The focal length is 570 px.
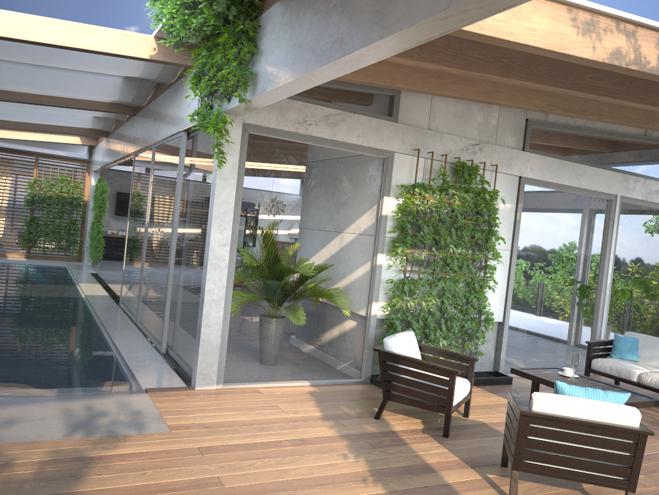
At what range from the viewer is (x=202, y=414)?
490 centimetres

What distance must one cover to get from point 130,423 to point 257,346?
5.44ft

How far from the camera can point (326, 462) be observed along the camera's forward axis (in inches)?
164

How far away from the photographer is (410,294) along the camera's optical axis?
252 inches

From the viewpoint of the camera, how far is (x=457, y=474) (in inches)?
165

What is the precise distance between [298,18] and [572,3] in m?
2.16

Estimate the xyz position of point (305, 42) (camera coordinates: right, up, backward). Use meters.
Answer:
(-0.17, 1.40, -3.90)

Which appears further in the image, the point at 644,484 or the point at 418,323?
the point at 418,323

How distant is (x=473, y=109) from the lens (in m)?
6.99

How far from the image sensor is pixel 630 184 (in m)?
8.43

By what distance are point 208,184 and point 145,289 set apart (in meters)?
2.82

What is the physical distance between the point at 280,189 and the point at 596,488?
3822 millimetres

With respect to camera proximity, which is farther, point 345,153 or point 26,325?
point 26,325

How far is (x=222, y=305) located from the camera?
5.65m

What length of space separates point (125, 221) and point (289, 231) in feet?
49.8

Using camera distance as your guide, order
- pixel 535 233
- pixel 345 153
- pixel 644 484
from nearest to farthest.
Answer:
pixel 644 484 < pixel 345 153 < pixel 535 233

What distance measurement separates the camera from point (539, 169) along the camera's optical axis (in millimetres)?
7541

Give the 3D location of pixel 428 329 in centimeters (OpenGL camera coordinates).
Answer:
(118, -97, -675)

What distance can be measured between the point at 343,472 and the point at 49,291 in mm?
9380

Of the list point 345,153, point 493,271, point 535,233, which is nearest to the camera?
point 345,153

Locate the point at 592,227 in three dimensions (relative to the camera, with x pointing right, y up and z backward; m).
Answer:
(3.77, 0.28, -8.19)

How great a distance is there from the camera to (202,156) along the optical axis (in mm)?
6406

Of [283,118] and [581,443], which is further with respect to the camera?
[283,118]
